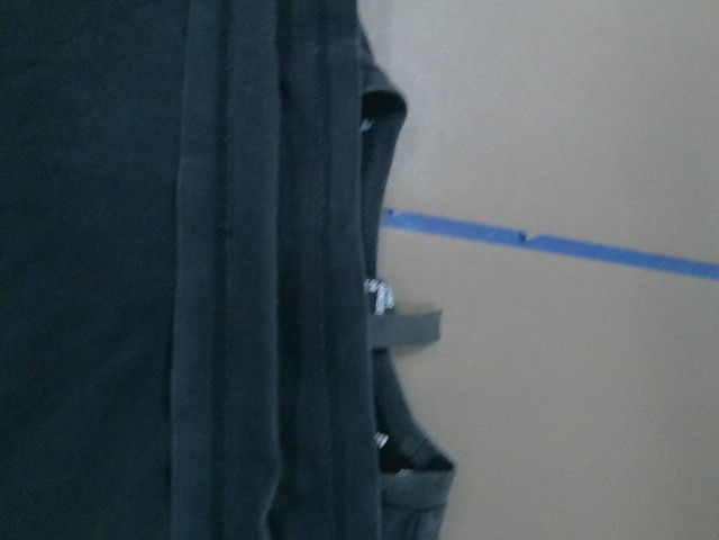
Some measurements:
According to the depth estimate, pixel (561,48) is 0.32 m from the camera.
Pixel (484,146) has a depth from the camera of 0.29 m.
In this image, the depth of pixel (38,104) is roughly 0.22 m.
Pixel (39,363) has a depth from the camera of 0.20 m.
